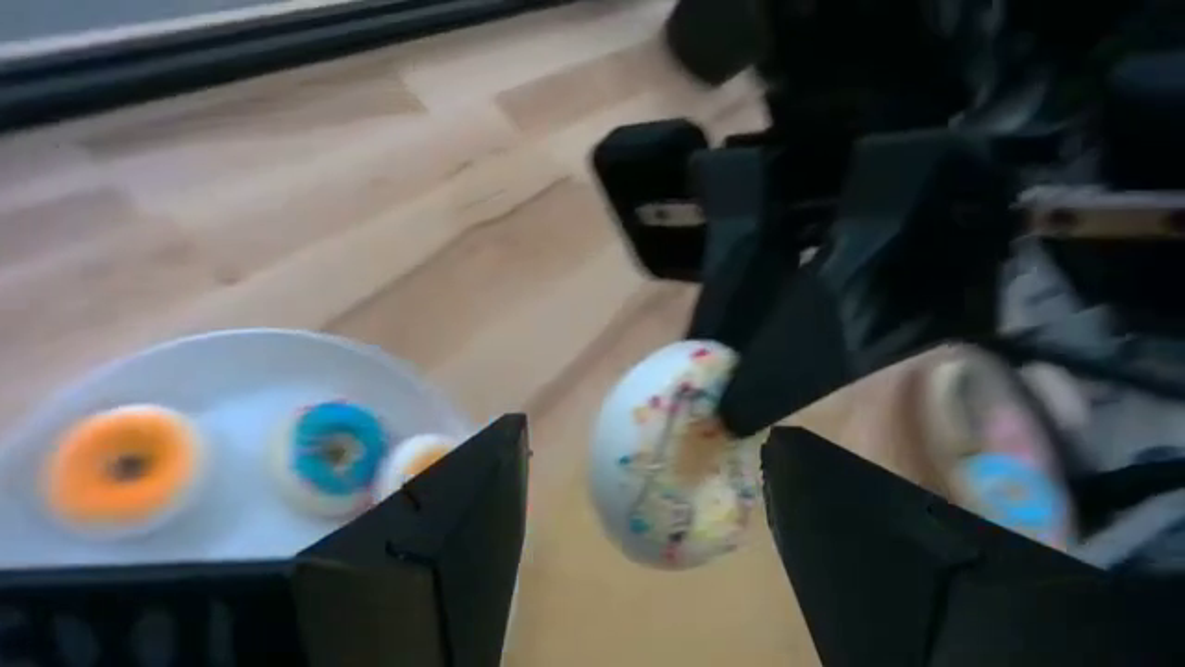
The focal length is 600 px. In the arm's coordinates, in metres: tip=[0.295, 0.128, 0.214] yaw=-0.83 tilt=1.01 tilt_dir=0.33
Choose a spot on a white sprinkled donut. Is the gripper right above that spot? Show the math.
White sprinkled donut: at (671, 458)
Going straight down, the gripper lands at: (626, 457)
Gap right in the image ≈ 0.009 m
Gap up in the image ≈ 0.001 m
Image right, in the arm's axes = (cos(yaw), sin(yaw)) = (cos(-0.83), sin(-0.83)) = (0.675, -0.738)
Image up, in the arm's axes = (-sin(yaw), cos(yaw)) = (0.738, 0.675)
Move = gap right × image right + gap up × image up = 0.009 × (0.675, -0.738) + 0.001 × (0.738, 0.675) = (0.007, -0.006) m
Goal = tip + move = (0.295, 0.128) + (0.007, -0.006) = (0.302, 0.122) m
Distance to move = √(0.007² + (-0.006)²) = 0.009 m
Lined up (within 0.02 m)? 0.009 < 0.02, so yes
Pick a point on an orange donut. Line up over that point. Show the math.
Orange donut: at (121, 464)
Going straight down, the gripper lands at: (626, 457)
Gap right in the image ≈ -0.099 m
Gap up in the image ≈ 0.032 m
Image right, in the arm's axes = (cos(yaw), sin(yaw)) = (cos(-0.83), sin(-0.83)) = (0.675, -0.738)
Image up, in the arm's axes = (-sin(yaw), cos(yaw)) = (0.738, 0.675)
Move = gap right × image right + gap up × image up = -0.099 × (0.675, -0.738) + 0.032 × (0.738, 0.675) = (-0.043, 0.095) m
Goal = tip + move = (0.295, 0.128) + (-0.043, 0.095) = (0.252, 0.223) m
Distance to move = √((-0.043)² + 0.095²) = 0.104 m
Lined up to begin with (within 0.02 m)? 0.104 ≥ 0.02, so no
